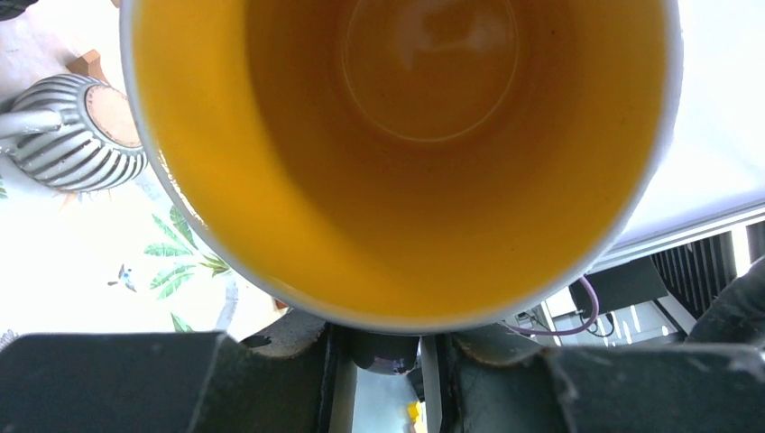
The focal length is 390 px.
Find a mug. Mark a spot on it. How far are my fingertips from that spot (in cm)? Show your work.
Where the fingertips would meet: pixel (388, 267), depth ≈ 14.9 cm
Mug: pixel (476, 176), depth ≈ 10.8 cm
Forward = object depth - fingertip depth = 10.8 - 14.9 = -4.1 cm
Right of the fingertips ≈ 2.4 cm
Down from the fingertips ≈ -3.0 cm
Distance = √(forward² + right² + down²) = √((-4.1)² + 2.4² + (-3.0)²) = 5.6 cm
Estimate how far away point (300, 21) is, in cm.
11.2
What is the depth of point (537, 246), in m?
0.08
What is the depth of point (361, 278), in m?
0.08
